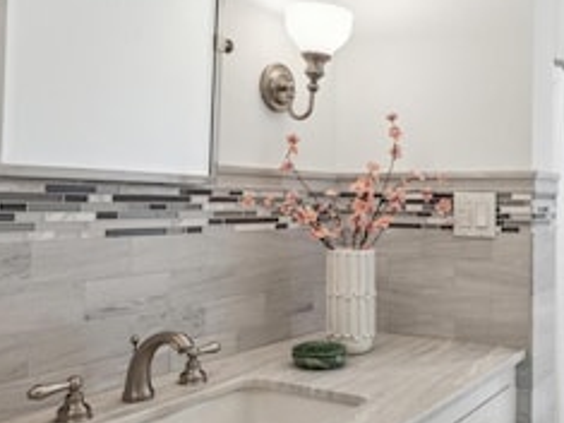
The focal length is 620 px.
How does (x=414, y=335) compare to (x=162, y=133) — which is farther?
(x=414, y=335)

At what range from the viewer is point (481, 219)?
1.59 m

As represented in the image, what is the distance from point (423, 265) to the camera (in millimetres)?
1714

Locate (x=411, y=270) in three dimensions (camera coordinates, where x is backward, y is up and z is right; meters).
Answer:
(-1.74, -0.17, 0.38)

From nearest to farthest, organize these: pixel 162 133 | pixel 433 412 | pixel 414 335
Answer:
pixel 433 412, pixel 162 133, pixel 414 335

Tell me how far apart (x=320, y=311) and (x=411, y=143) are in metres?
0.57

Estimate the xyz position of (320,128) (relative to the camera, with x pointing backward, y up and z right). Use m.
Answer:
(-1.88, 0.25, 0.13)

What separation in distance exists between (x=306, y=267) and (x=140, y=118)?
0.68 meters

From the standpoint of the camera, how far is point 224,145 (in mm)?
1589

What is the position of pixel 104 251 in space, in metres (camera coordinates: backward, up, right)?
(-1.31, -0.08, -0.33)

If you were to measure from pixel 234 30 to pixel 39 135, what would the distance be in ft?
2.07

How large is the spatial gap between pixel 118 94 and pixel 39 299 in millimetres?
411

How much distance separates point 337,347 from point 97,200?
607mm

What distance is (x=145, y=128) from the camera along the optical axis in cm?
135

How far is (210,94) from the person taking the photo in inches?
58.8

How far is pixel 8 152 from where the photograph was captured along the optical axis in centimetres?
113

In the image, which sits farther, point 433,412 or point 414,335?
point 414,335

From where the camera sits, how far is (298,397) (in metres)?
1.32

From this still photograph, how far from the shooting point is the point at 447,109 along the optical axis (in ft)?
5.54

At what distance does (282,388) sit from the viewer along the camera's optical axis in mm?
1335

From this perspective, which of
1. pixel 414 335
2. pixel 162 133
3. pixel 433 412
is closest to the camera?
pixel 433 412

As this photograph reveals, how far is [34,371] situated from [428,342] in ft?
3.08

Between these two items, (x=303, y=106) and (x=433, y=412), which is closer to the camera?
(x=433, y=412)
